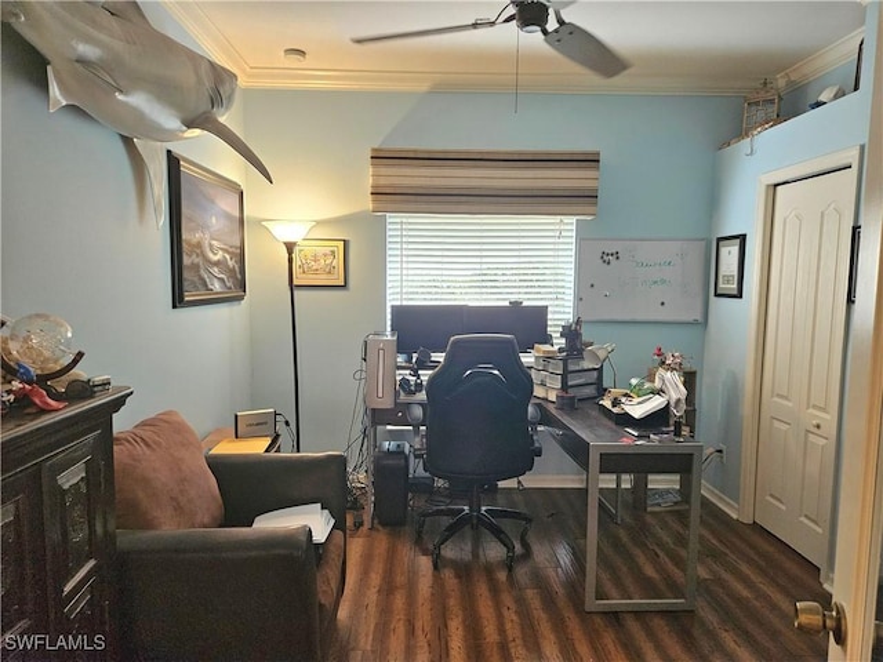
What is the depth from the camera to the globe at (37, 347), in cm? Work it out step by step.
Edges: (0, 349), (75, 350)
Physical span across the view ≈ 17.3 cm
Apparent span = sqrt((75 - 0)^2 + (350 - 349)^2) = 75 px
Focal length ≈ 540 px
Depth = focal length * physical span / apparent span = 540 * 17.3 / 75 = 124.6 cm
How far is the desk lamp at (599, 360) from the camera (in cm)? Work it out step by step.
Edges: (612, 343), (612, 386)
Physical span across the view ≈ 25.2 cm
Apparent span = 386 - 343 = 43 px
Depth = focal length * physical span / apparent span = 540 * 25.2 / 43 = 316.5 cm
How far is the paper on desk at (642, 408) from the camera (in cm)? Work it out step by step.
Edges: (624, 411), (668, 402)
Physical span across the view ≈ 21.4 cm
Apparent span = sqrt((668 - 624)^2 + (411 - 402)^2) = 45 px
Depth = focal length * physical span / apparent span = 540 * 21.4 / 45 = 256.8 cm
